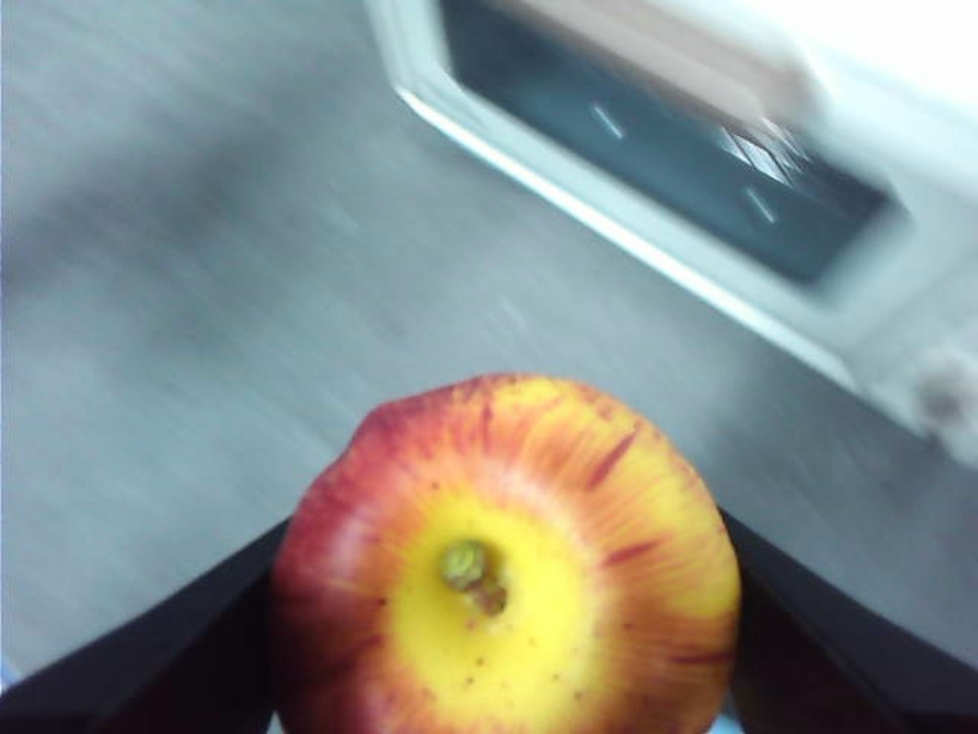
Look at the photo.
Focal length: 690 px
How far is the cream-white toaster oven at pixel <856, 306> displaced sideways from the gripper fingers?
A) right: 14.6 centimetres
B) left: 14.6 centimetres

A)

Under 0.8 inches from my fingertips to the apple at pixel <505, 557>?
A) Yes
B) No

B)

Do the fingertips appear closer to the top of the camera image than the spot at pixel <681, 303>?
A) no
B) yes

A)

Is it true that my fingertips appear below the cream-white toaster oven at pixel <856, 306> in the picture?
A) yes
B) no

A)

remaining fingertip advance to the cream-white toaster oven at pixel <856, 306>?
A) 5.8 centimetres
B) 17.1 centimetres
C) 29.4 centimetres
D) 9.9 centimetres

B)

